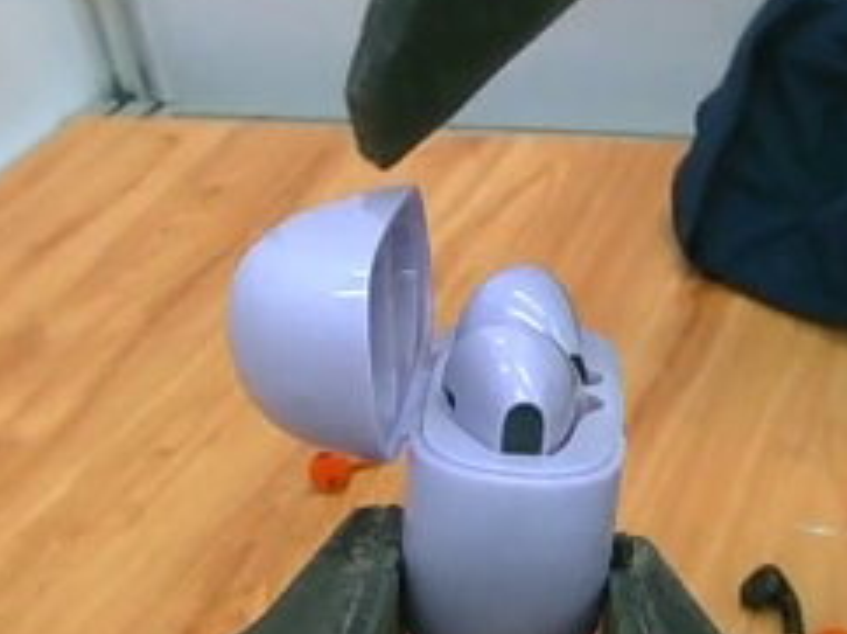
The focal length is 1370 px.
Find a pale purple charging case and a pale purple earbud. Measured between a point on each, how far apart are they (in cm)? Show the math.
Pale purple charging case: at (505, 534), depth ≈ 12.0 cm
Pale purple earbud: at (505, 383), depth ≈ 12.4 cm
Gap in the image plane ≈ 1.3 cm
Depth gap = 12.4 − 12.0 = 0.4 cm
Distance = √(gap in the image plane² + depth gap²) = √(1.3² + 0.4²) = 1.4 cm
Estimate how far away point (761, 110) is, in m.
0.609
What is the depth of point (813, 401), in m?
0.533
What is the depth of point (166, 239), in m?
0.720
